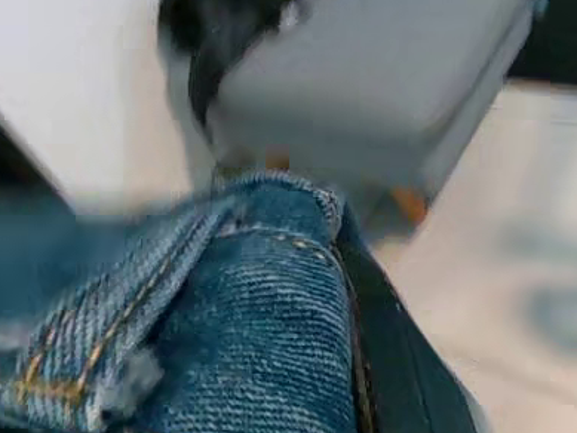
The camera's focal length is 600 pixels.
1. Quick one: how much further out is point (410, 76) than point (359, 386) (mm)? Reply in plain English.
801 mm, approximately.
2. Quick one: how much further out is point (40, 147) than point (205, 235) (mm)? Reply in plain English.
882 mm, approximately.
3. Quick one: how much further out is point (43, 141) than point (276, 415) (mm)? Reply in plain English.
903 mm, approximately.
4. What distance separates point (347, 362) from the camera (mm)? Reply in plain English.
Looks like 69 mm.
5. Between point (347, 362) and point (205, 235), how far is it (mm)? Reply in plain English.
Best guess: 27 mm.
